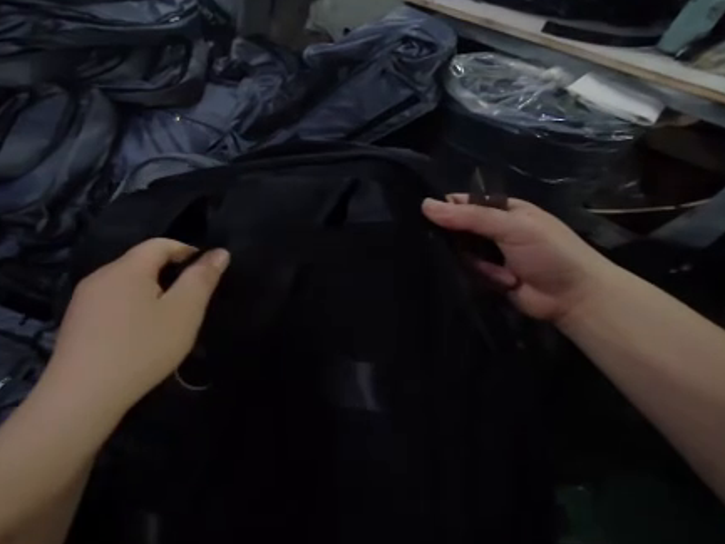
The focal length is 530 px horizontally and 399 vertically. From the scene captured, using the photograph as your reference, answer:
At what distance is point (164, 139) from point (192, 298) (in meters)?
1.042

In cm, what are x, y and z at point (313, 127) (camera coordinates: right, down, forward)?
(-9.3, -36.9, 96.9)

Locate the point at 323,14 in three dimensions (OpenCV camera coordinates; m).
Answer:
(-0.096, -0.870, 1.238)

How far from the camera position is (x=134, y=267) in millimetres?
268

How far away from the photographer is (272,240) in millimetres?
326

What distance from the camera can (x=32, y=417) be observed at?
227 millimetres

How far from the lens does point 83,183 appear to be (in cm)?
100.4

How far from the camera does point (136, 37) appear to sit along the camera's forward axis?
1.016m

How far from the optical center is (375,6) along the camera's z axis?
3.641 ft

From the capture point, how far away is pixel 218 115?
1185 millimetres

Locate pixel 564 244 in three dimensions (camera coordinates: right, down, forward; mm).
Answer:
(109, -22, 304)

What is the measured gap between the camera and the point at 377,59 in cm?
85.5

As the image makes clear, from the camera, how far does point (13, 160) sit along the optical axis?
933 millimetres

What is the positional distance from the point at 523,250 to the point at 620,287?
0.055 m
